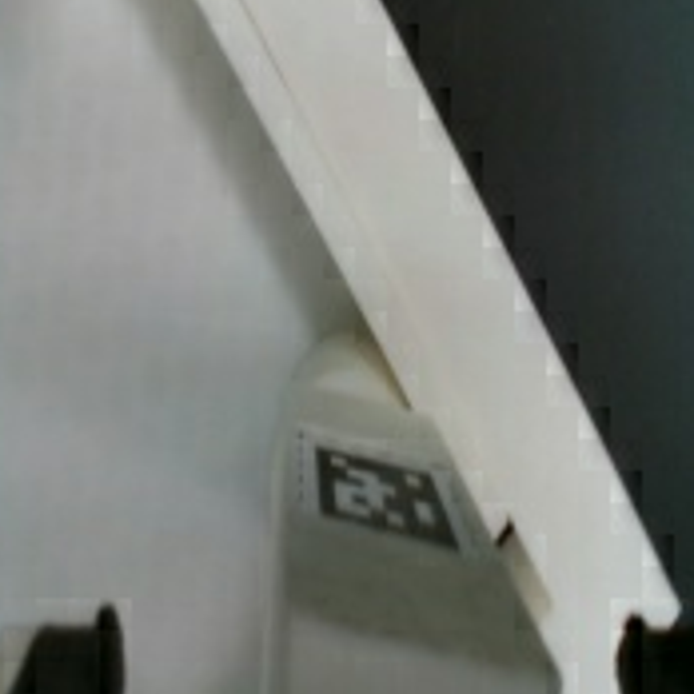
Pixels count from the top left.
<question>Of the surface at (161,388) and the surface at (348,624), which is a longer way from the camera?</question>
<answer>surface at (161,388)</answer>
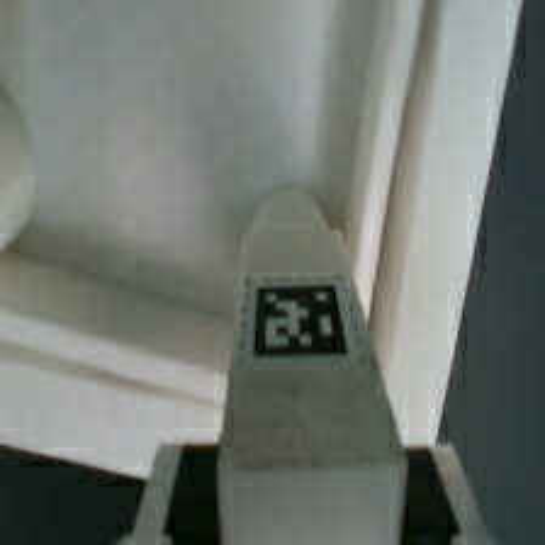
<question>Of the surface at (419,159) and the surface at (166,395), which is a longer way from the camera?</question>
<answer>surface at (166,395)</answer>
